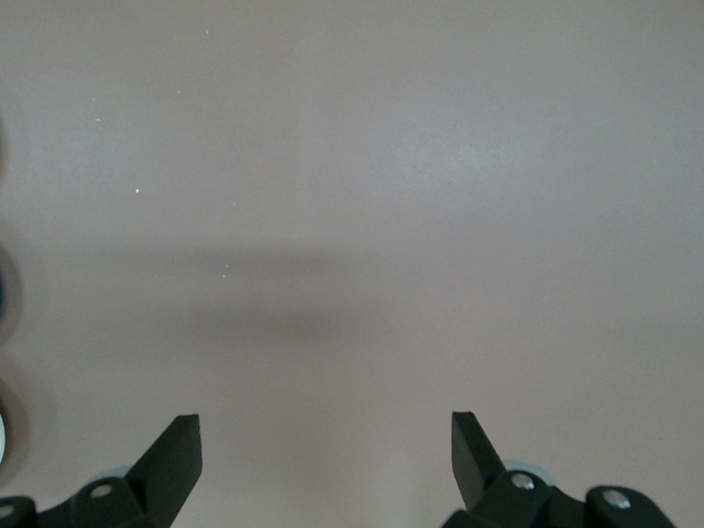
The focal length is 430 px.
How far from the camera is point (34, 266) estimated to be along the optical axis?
22.79 inches

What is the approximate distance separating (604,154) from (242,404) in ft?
1.898

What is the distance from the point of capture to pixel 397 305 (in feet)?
1.855

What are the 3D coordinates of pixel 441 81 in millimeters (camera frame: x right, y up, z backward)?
(106, 224, -516)

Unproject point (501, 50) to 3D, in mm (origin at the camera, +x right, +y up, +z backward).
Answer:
(176, 259, -507)

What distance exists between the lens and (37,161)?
0.555 meters

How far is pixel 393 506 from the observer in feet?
2.019

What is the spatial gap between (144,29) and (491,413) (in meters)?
0.672

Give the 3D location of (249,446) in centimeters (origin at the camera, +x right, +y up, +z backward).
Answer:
(-15.2, -25.9, -60.9)

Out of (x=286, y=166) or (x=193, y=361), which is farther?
(x=193, y=361)

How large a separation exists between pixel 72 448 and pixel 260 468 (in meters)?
0.282

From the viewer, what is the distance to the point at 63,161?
1.817 feet

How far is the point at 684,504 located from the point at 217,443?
66.5 centimetres

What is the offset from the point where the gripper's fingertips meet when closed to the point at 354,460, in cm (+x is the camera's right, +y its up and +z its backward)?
(1.1, -21.9, -44.2)

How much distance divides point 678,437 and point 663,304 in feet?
0.627

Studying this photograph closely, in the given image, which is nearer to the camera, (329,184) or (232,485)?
(329,184)

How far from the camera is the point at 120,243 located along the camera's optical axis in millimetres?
569

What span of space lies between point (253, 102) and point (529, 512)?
0.534 metres

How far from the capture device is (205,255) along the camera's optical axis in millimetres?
566

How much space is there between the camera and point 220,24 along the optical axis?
518mm

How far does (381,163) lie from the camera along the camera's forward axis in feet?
1.758

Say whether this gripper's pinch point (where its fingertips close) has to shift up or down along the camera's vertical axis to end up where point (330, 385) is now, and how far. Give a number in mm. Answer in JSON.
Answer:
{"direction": "down", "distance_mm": 106}

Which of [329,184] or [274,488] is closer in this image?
[329,184]

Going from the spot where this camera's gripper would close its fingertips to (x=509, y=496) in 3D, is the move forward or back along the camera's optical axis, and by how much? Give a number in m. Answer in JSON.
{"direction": "back", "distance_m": 0.065}

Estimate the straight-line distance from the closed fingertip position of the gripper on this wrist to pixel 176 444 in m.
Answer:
0.056
